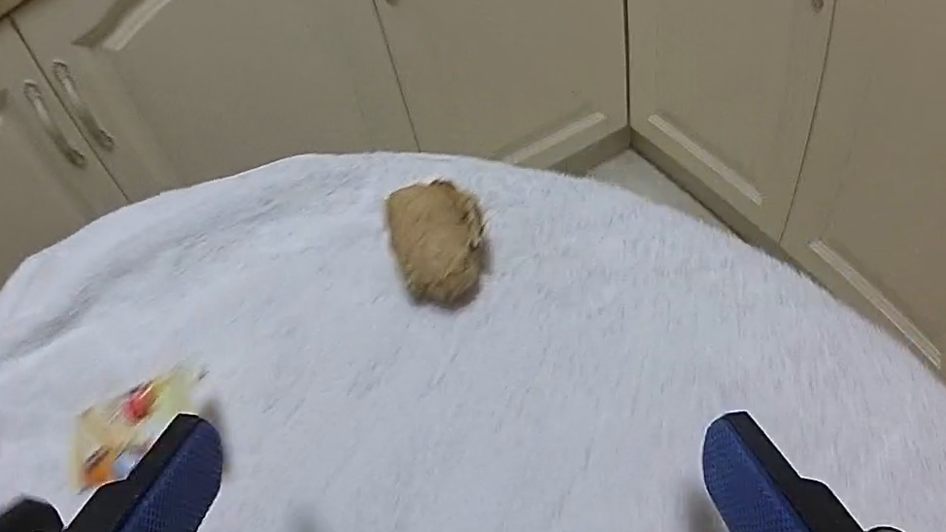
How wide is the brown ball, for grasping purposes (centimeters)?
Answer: My estimate is 2.9 cm.
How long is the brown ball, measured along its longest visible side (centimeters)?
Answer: About 4.0 cm, I think.
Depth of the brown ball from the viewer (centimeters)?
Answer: 18.3 cm.
